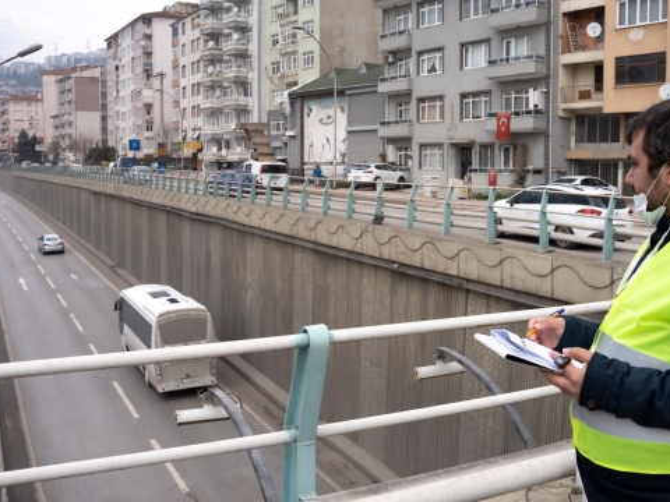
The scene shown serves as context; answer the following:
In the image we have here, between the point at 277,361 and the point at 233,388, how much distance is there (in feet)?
7.43

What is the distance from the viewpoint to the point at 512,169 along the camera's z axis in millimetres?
42324

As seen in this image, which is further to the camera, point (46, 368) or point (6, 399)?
point (6, 399)

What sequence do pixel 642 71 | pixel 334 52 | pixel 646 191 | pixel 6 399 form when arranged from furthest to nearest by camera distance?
pixel 334 52 → pixel 642 71 → pixel 6 399 → pixel 646 191

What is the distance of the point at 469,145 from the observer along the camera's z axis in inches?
1805

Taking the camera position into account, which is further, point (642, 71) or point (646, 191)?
point (642, 71)

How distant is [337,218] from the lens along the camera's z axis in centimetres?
2144

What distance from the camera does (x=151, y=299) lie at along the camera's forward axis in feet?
90.9

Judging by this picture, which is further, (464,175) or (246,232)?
(464,175)

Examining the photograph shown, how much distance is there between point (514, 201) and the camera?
17554 millimetres

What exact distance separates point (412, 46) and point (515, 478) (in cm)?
4734

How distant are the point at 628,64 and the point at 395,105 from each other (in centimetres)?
1864

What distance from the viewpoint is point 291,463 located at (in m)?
3.18

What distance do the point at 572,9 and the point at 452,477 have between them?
129 feet

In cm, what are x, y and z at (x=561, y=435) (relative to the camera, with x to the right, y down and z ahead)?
(332, 271, 1166)

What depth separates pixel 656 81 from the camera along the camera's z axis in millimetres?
34723

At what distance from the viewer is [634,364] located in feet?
6.98

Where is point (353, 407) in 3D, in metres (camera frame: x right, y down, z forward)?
(0.46, 3.85, 19.80)

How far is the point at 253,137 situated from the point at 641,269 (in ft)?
235

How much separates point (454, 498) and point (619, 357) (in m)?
1.51

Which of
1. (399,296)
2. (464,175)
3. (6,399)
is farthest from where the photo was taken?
(464,175)

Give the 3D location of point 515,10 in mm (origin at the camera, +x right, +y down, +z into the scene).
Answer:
(9285, -12373, 41079)

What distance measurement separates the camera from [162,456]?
2.91 m
